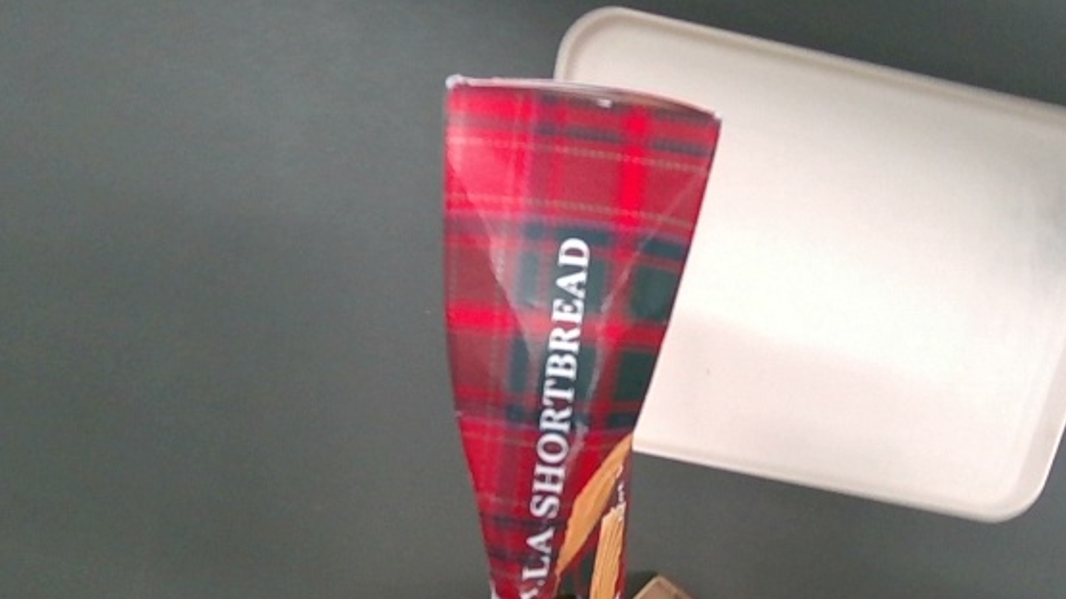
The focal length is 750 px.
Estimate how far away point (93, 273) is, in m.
0.48
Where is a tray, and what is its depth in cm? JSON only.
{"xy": [892, 265], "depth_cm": 48.3}
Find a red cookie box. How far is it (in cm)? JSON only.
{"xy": [561, 333], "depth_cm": 10.6}
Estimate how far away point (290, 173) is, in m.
0.47
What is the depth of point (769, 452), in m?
0.51
